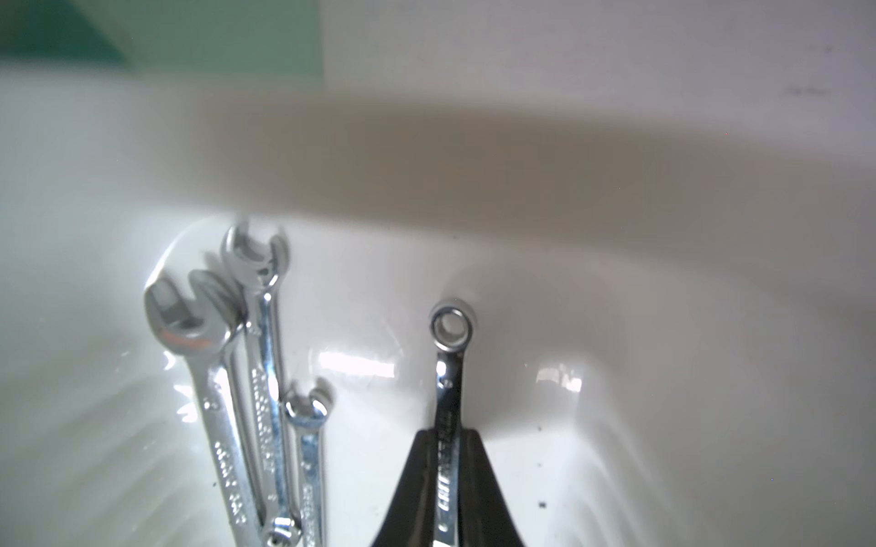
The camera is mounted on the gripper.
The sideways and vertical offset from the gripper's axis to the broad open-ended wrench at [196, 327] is 7.2 cm to the left and 3.4 cm up.
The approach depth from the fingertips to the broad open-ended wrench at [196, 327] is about 1.1 cm.
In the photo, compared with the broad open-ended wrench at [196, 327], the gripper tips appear lower.
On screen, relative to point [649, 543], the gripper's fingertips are higher.
